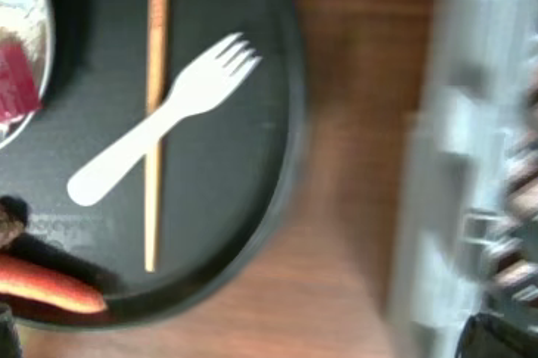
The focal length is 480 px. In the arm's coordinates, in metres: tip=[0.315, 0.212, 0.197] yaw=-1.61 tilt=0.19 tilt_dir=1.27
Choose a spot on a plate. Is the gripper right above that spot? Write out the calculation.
Plate: pixel (233, 149)
Going straight down, the gripper lands at: (304, 104)
Error right in the image ≈ -0.043 m
Error up in the image ≈ -0.035 m
Image right, in the arm's axes = (cos(yaw), sin(yaw)) = (cos(-1.61), sin(-1.61)) = (-0.039, -0.999)
Image up, in the arm's axes = (-sin(yaw), cos(yaw)) = (0.999, -0.039)
Move = error right · image right + error up · image up = -0.043 · (-0.039, -0.999) + (-0.035) · (0.999, -0.039) = (-0.033, 0.044) m
New position = tip + move = (0.315, 0.212) + (-0.033, 0.044) = (0.282, 0.256) m
Length of the move = √((-0.033)² + 0.044²) = 0.055 m
Lined up (within 0.02 m)? 0.055 ≥ 0.02, so no
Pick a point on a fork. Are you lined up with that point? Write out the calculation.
Fork: pixel (220, 68)
Going straight down, the gripper lands at: (304, 104)
Error right in the image ≈ -0.049 m
Error up in the image ≈ 0.016 m
Image right, in the arm's axes = (cos(yaw), sin(yaw)) = (cos(-1.61), sin(-1.61)) = (-0.039, -0.999)
Image up, in the arm's axes = (-sin(yaw), cos(yaw)) = (0.999, -0.039)
Move = error right · image right + error up · image up = -0.049 · (-0.039, -0.999) + 0.016 · (0.999, -0.039) = (0.018, 0.048) m
New position = tip + move = (0.315, 0.212) + (0.018, 0.048) = (0.333, 0.260) m
Length of the move = √(0.018² + 0.048²) = 0.051 m
Lined up (within 0.02 m)? 0.051 ≥ 0.02, so no
